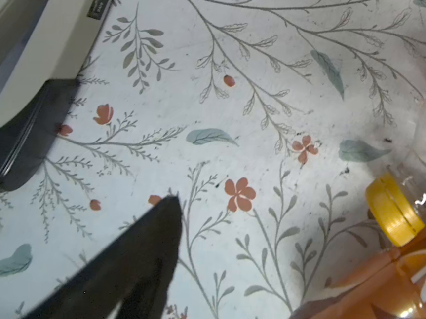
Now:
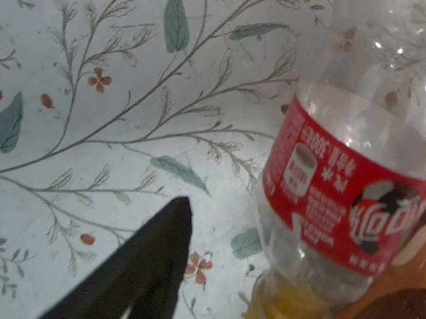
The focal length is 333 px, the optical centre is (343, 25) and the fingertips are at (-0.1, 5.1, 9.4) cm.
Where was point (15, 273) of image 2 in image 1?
[153, 74]
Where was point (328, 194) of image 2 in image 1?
out of view
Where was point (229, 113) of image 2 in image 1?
[387, 50]
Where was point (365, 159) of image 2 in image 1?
out of view
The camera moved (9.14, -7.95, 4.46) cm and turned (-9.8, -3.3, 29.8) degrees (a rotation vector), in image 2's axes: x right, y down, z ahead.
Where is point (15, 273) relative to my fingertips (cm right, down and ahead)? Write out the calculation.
Match in image 1: (153, 74)
Lens distortion: small
Corrected for the turn = (153, 74) rotated by (9.8, 3.3, -29.8) degrees = (215, 96)
Parallax in x = 215 - 15 = 200 px
Pixels from centre = 215 - 343 = -128 px
Depth = (focal length * move right - pixels from centre * move ahead) / parallax = (333 * 9.14 - (-128) * 4.46) / 200 = (3043.62 - (-570.88)) / 200 = 3614.5 / 200 = 18.1 cm
Right of the camera ~ -18.0 cm
Down from the camera ~ 12.6 cm
From the fingertips = (right, down, depth) - fingertips = (-18.0, 12.6, 18.1) - (-0.1, 5.1, 9.4) = (-17.9, 7.5, 8.7) cm
Between the fingers? no
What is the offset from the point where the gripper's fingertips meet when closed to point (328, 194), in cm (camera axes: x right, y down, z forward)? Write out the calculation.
Match in image 1: out of view, so can't triangulate
Depth by eye ~ 9.9 cm
Right of the camera ~ -0.5 cm
Down from the camera ~ 4.7 cm
From the fingertips = (right, down, depth) - fingertips = (-0.5, 4.7, 9.9) - (-0.1, 5.1, 9.4) = (-0.4, -0.4, 0.5) cm
Between the fingers? maybe
